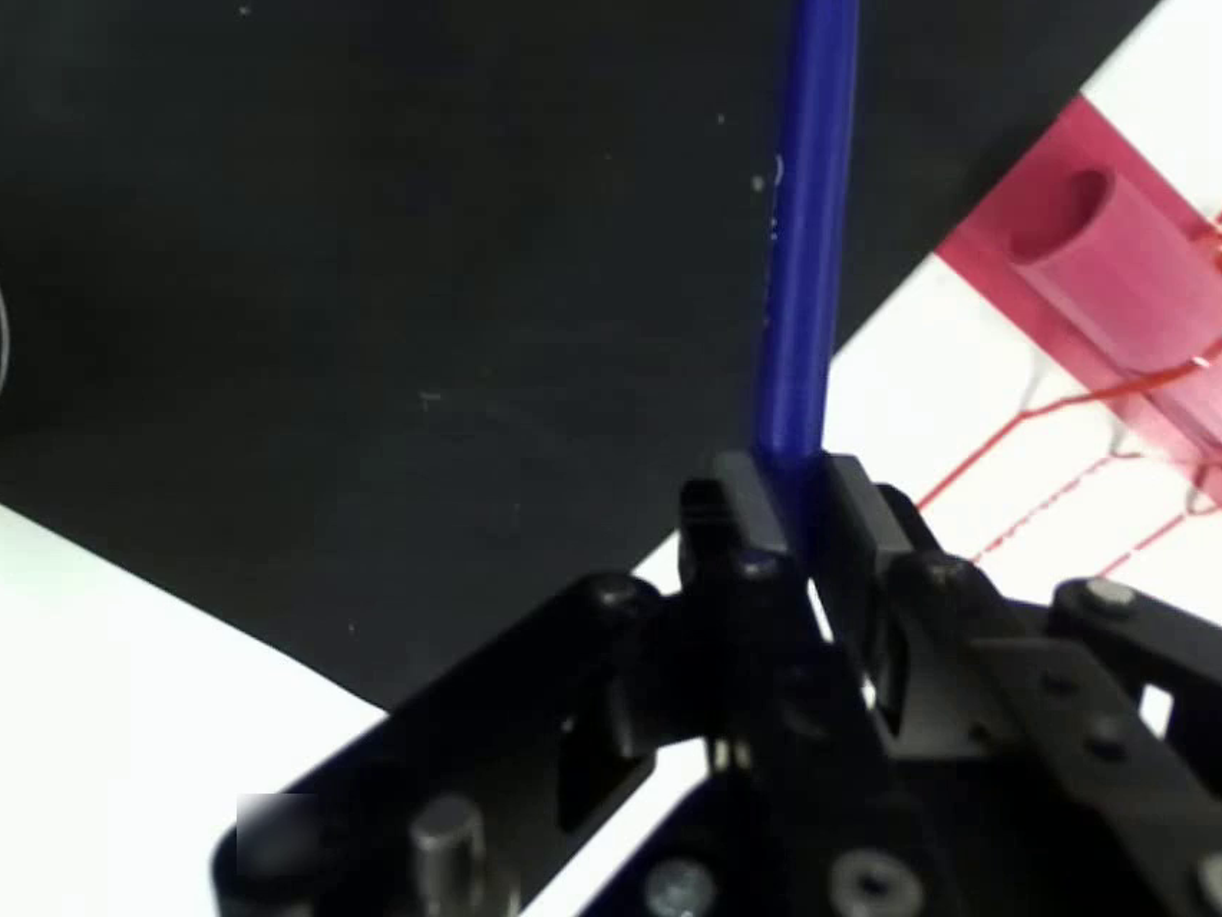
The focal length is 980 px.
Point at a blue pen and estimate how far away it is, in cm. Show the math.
Pixel: (819, 86)
Endpoints: (776, 186), (845, 193)
Size in the image = √((845 − 776)² + (193 − 186)²) = 69 px
Actual size ≈ 1.1 cm
Depth = focal length × actual size ÷ size in the image = 980 × 1.1 ÷ 69 = 15.6 cm
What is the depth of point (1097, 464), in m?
0.251
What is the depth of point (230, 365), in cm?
22.6
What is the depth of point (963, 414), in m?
0.243
